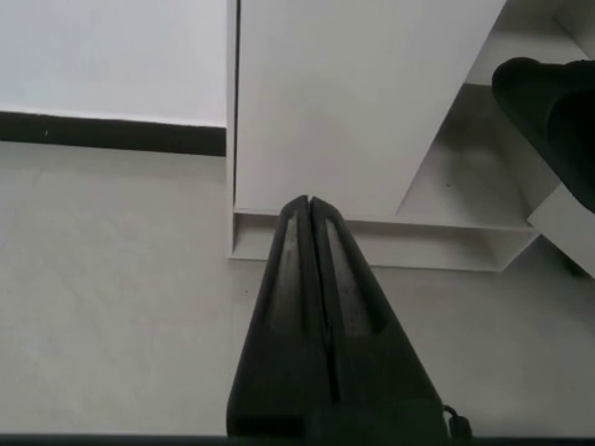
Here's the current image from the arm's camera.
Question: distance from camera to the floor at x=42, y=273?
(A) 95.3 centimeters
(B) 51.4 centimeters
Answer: (B)

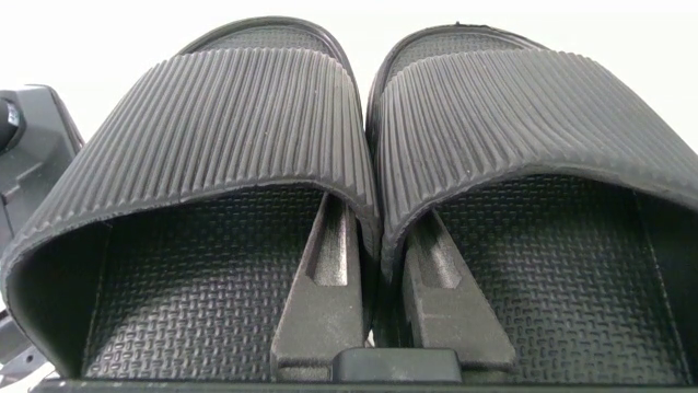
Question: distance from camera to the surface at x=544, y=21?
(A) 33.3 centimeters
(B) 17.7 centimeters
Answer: (A)

